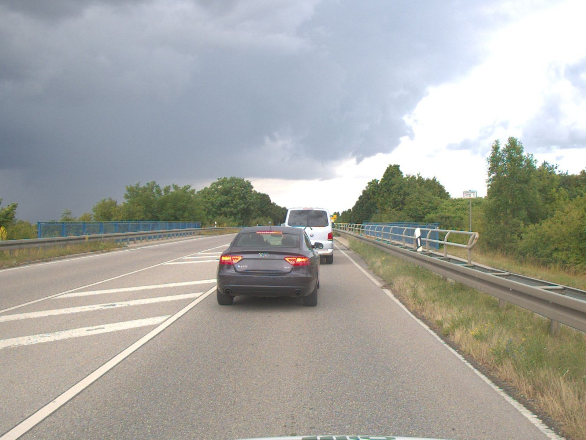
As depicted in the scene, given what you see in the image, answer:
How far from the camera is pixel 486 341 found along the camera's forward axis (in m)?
6.88

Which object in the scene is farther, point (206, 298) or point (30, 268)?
point (30, 268)

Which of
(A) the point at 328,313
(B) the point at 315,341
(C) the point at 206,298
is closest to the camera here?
(B) the point at 315,341

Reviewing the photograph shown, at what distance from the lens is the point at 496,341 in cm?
664

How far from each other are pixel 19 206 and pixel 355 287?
18.6 metres

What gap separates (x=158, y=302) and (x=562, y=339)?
23.4ft

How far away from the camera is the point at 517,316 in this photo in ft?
25.1

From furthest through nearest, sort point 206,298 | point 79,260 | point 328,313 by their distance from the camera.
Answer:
1. point 79,260
2. point 206,298
3. point 328,313

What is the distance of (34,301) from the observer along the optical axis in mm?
11170

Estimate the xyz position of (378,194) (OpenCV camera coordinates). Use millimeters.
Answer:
(9616, -2773, 66512)

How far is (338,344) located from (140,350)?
238cm

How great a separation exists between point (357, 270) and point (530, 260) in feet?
20.3

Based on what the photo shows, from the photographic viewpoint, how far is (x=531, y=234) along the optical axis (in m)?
19.8

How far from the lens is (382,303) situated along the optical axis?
11216 mm

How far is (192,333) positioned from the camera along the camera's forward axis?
8.16m

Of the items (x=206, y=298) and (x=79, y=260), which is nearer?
(x=206, y=298)

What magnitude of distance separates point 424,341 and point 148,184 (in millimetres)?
54390

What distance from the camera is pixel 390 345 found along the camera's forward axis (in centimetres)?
739

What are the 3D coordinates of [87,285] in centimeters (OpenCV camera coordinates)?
(-475, 144, 1389)

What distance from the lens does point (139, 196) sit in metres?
57.3

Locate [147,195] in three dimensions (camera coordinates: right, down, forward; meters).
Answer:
(-13.97, -2.21, 57.52)

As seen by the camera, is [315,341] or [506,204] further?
[506,204]

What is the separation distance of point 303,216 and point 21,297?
35.4 ft
